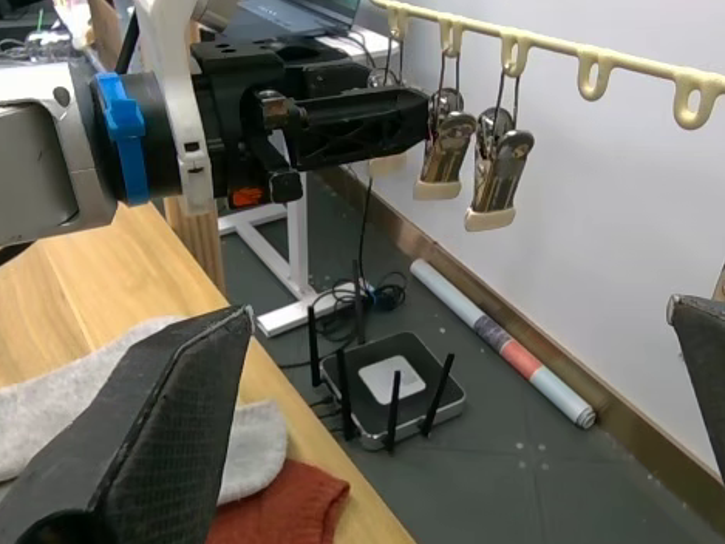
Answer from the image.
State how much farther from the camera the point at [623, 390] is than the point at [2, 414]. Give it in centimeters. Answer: About 76.3 centimeters.
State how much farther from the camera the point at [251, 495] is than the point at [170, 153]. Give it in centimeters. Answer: About 11.9 centimeters.
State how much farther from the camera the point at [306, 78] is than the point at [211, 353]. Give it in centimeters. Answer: About 17.0 centimeters.
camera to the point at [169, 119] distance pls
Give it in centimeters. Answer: Looks like 23.3 centimeters.
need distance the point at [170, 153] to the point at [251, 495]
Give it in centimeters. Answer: ~21.2 centimeters
